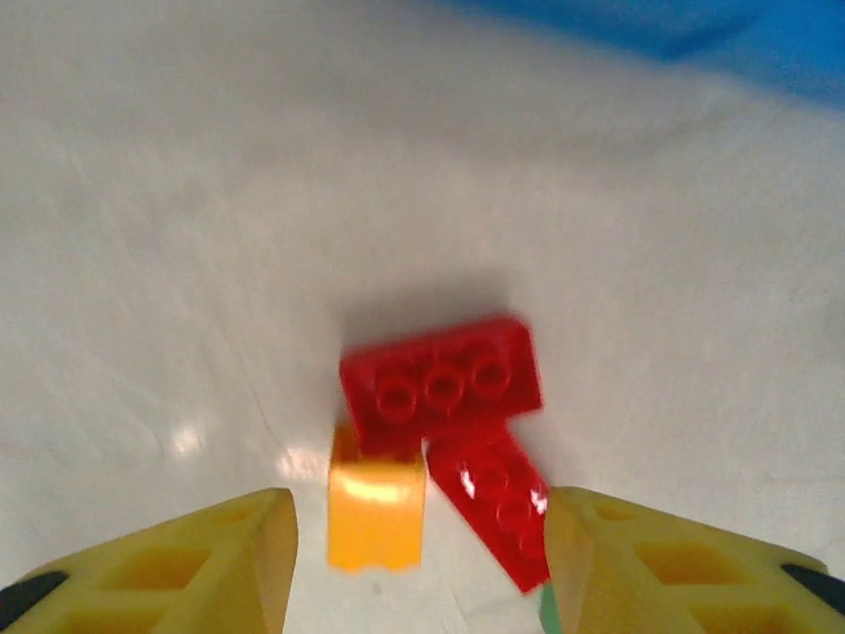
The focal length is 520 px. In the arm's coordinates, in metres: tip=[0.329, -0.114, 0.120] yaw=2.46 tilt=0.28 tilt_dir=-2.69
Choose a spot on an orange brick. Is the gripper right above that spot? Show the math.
Orange brick: pixel (376, 513)
Spot straight below the gripper: (387, 377)
Gap right in the picture ≈ -0.005 m
Gap up in the picture ≈ -0.044 m
Picture right, in the arm's axes = (cos(yaw), sin(yaw)) = (cos(2.46), sin(2.46)) = (-0.777, 0.630)
Picture up, in the arm's axes = (-sin(yaw), cos(yaw)) = (-0.630, -0.777)
Move = gap right * picture right + gap up * picture up = -0.005 * (-0.777, 0.630) + (-0.044) * (-0.630, -0.777) = (0.032, 0.031) m
Goal = tip + move = (0.329, -0.114) + (0.032, 0.031) = (0.361, -0.083) m
Distance to move = sqrt(0.032^2 + 0.031^2) = 0.045 m
Lined up (within 0.02 m)? 0.045 >= 0.02, so no
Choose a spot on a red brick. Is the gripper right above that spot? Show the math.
Red brick: pixel (442, 383)
Spot straight below the gripper: (387, 377)
Gap right in the picture ≈ 0.018 m
Gap up in the picture ≈ -0.003 m
Picture right, in the arm's axes = (cos(yaw), sin(yaw)) = (cos(2.46), sin(2.46)) = (-0.777, 0.630)
Picture up, in the arm's axes = (-sin(yaw), cos(yaw)) = (-0.630, -0.777)
Move = gap right * picture right + gap up * picture up = 0.018 * (-0.777, 0.630) + (-0.003) * (-0.630, -0.777) = (-0.012, 0.014) m
Goal = tip + move = (0.329, -0.114) + (-0.012, 0.014) = (0.317, -0.100) m
Distance to move = sqrt((-0.012)^2 + 0.014^2) = 0.018 m
Lined up (within 0.02 m)? 0.018 < 0.02, so yes
